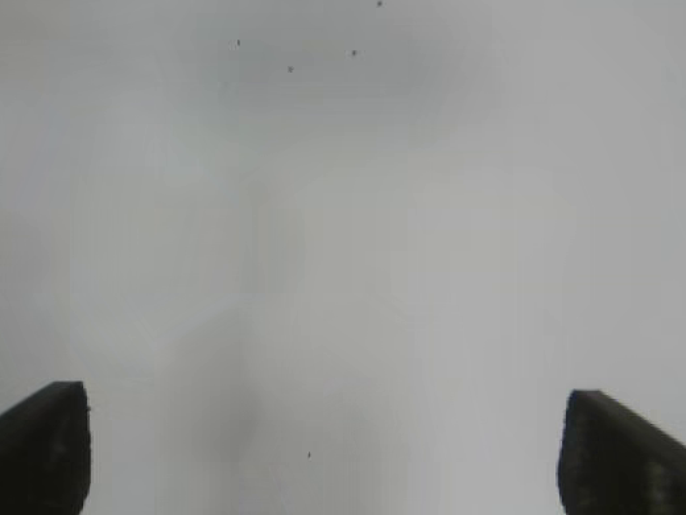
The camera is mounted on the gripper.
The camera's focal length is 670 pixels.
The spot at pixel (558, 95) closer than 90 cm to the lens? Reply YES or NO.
YES

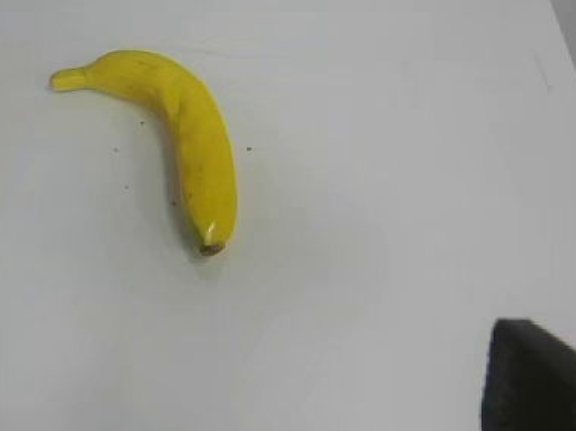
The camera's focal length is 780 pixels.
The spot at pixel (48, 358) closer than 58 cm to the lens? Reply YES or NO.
YES

